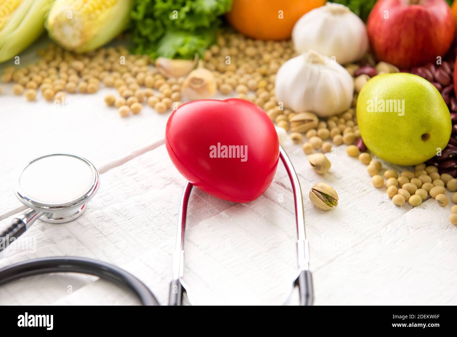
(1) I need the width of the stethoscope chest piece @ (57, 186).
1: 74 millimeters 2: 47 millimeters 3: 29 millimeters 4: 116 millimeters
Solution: 2
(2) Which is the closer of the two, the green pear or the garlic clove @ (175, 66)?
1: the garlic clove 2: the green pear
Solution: 2
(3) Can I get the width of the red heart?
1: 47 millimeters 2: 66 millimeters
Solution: 2
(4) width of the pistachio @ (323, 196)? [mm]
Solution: 14 millimeters.
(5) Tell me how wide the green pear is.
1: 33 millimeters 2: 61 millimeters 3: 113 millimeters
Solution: 2
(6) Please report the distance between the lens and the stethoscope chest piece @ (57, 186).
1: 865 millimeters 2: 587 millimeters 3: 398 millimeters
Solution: 3
